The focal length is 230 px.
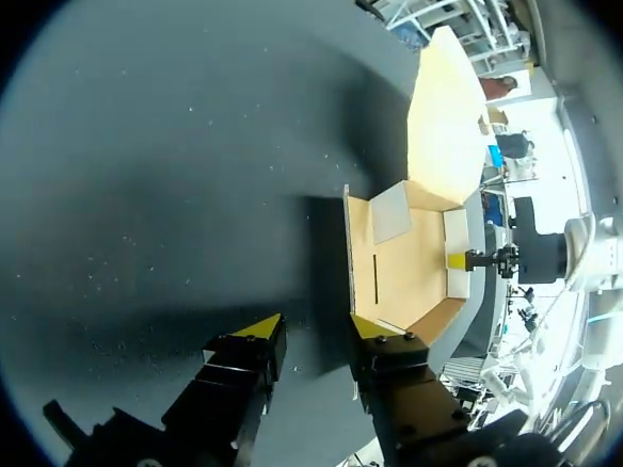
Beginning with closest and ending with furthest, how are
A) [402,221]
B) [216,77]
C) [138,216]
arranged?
1. [138,216]
2. [216,77]
3. [402,221]

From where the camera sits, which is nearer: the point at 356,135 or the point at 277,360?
the point at 277,360

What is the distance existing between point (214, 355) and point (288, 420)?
0.358 feet

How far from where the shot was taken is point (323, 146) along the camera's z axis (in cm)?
16.5

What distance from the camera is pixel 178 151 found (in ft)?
0.334

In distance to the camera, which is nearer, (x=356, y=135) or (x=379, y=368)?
(x=379, y=368)

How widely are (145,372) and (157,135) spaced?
0.422ft

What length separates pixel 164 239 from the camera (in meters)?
0.096

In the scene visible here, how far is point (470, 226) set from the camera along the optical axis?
1.463ft

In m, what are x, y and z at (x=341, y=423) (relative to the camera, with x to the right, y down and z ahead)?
(0.028, 0.183, 0.156)

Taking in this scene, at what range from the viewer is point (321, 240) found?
15.6 centimetres

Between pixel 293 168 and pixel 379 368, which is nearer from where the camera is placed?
pixel 379 368

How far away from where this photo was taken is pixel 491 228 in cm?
87.1

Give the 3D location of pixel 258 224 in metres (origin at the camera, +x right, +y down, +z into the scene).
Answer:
(-0.031, -0.005, 0.129)

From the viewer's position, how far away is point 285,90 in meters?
0.147

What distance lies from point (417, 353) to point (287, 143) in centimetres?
14.2

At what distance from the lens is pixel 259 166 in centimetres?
13.2

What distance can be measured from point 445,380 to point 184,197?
85.99 inches

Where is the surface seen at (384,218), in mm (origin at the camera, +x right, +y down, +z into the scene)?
(59, -13, 174)

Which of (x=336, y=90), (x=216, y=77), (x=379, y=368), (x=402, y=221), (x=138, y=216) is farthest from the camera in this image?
(x=336, y=90)

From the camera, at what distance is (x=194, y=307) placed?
102mm

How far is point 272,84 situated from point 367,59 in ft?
0.623

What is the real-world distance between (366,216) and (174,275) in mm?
150
